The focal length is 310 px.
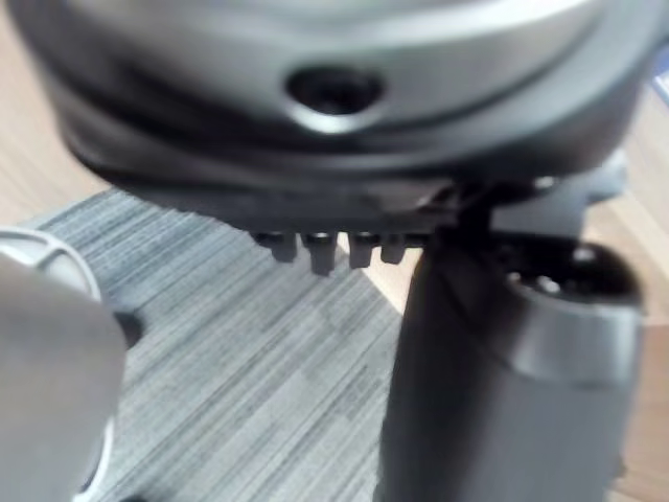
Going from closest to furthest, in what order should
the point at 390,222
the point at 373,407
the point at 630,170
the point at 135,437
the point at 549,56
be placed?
1. the point at 549,56
2. the point at 390,222
3. the point at 630,170
4. the point at 135,437
5. the point at 373,407

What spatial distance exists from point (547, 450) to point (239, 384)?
0.541m

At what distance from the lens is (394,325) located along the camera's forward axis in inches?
24.44

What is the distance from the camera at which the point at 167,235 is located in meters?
0.533

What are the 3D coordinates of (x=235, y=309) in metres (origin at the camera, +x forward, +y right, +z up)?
(0.540, -0.196, -0.062)

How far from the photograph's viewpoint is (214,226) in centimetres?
55.9

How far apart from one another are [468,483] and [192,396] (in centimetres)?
54.4

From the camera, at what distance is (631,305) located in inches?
1.57

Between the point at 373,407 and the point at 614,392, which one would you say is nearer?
the point at 614,392

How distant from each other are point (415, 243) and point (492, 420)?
5.6 cm

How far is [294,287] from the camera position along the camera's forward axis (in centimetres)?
57.8

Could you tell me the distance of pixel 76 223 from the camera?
0.495m

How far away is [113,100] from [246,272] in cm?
53.4

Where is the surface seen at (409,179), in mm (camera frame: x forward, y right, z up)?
(51, 10, 15)

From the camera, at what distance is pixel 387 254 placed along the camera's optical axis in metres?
0.117

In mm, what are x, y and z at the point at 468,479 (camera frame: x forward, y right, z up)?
(49, 19, -32)

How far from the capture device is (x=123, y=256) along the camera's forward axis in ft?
1.662

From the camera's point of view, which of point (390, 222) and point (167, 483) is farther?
point (167, 483)

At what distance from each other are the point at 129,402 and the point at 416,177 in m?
0.580

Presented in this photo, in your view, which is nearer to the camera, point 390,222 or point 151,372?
point 390,222

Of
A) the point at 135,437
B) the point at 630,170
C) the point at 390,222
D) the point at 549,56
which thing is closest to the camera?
the point at 549,56

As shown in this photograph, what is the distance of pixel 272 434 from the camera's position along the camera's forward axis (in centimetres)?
51.8

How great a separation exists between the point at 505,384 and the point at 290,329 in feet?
1.768
